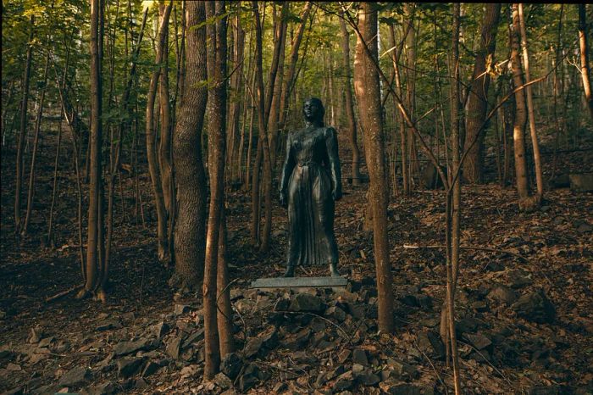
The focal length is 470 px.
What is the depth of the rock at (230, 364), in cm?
443.8
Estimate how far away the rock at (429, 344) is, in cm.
467.2
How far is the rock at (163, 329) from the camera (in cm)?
573.4
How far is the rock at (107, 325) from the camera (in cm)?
650.8
